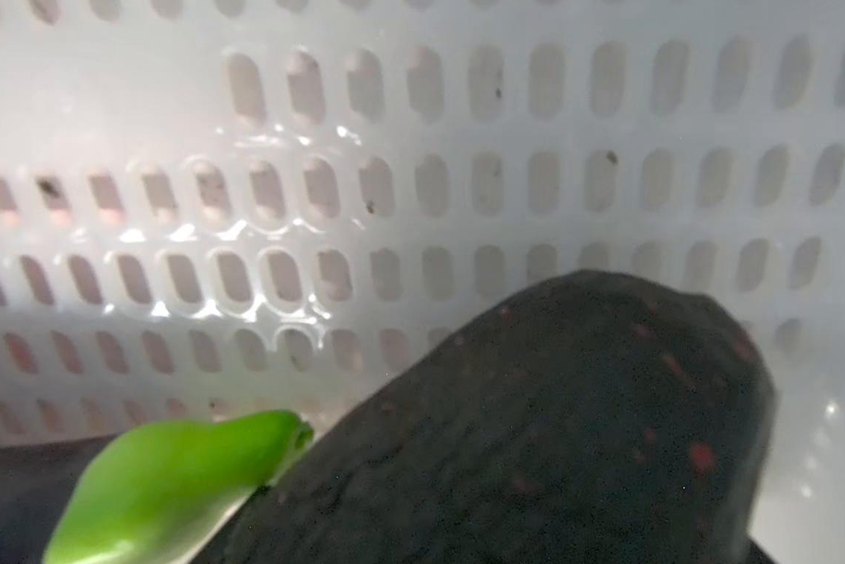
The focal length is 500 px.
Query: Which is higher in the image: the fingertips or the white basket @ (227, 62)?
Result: the white basket @ (227, 62)
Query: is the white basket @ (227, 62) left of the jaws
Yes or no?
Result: yes
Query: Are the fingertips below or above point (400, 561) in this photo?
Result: above
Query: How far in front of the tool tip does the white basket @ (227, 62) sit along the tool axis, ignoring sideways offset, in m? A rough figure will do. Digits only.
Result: 0.02
